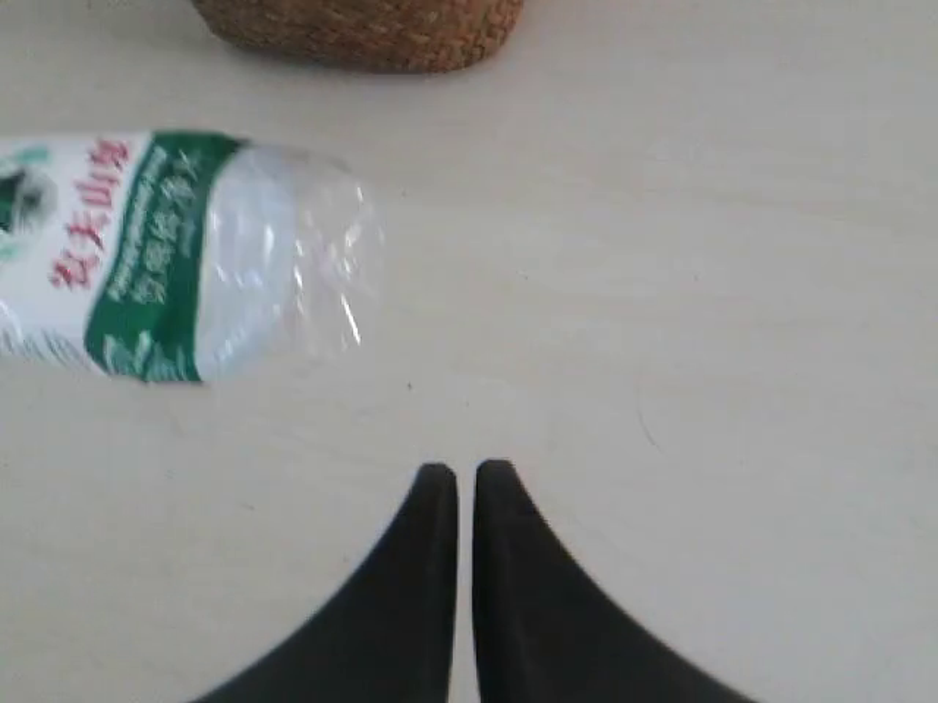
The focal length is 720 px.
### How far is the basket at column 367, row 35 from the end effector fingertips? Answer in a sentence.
The fingertips are 26.8 cm from the basket.

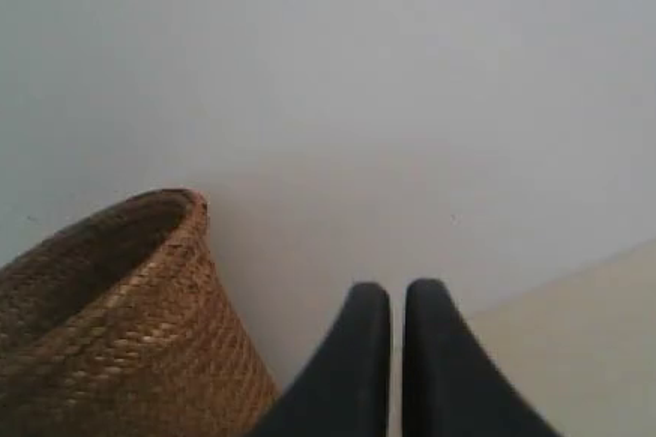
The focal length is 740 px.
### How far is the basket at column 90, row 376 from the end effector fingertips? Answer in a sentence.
The fingertips are 39.4 cm from the basket.

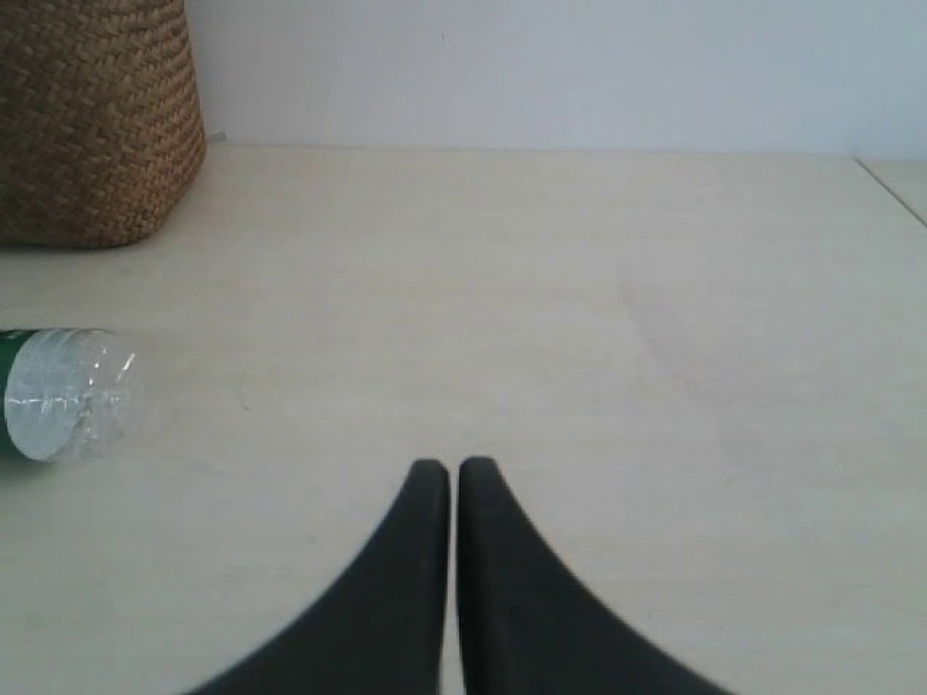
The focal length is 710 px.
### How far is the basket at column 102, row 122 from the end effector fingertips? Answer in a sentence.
The fingertips are 43.4 cm from the basket.

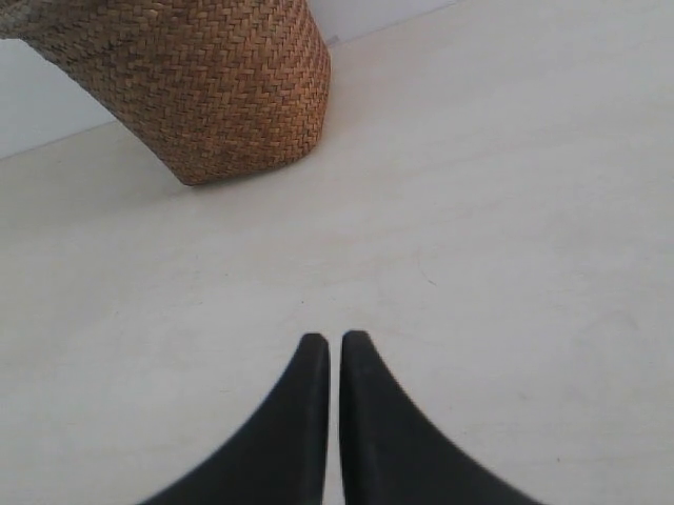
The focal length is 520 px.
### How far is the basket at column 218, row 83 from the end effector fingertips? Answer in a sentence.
The fingertips are 34.6 cm from the basket.

